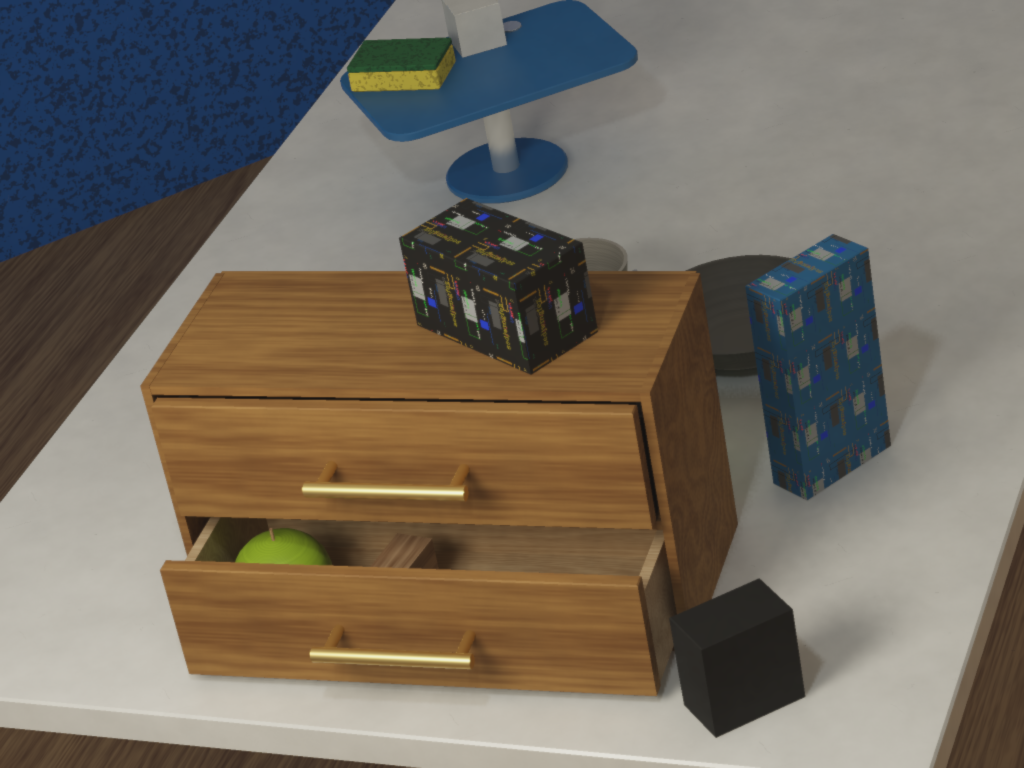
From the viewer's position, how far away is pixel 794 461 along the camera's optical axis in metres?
2.227

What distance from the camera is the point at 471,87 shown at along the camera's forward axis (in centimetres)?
267.3

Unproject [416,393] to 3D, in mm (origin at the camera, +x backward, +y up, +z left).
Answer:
(-2043, -7, 67)

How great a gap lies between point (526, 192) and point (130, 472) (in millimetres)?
503

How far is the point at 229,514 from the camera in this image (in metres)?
2.136

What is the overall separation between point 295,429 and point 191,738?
0.834 ft

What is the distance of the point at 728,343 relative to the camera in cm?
244.1

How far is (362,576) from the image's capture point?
206.7 cm

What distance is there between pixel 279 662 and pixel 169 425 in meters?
0.192

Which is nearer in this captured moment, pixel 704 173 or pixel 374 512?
pixel 374 512

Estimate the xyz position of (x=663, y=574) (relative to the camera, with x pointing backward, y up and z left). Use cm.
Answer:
(-207.4, -13.5, -10.7)

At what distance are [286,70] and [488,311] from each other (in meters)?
2.939

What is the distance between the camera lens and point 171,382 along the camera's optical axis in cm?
210.4

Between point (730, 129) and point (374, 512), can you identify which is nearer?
point (374, 512)

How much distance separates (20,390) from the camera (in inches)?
174.70

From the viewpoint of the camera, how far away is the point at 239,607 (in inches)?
83.29

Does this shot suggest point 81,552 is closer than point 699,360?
No
